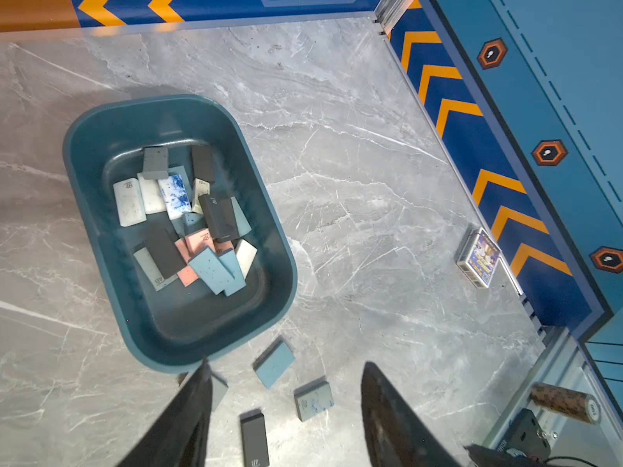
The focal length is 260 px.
1. Which is closest to the pincers, the teal storage box at (179, 325) or the pale rectangular rubber eraser at (148, 185)?
teal storage box
2. After a 0.098m push forward along its pointing axis, is the end effector still shy of the grey eraser at (314, 401)? Return a boolean.
True
3. wrist view, how much up or down to line the jaws with the grey eraser at (314, 401) in m? Positive means down.
+0.219
4. Compute the lateral displacement of the grey eraser at (314, 401) from the center of the fingertips. Give it in m. Use signs: + is right.
+0.030
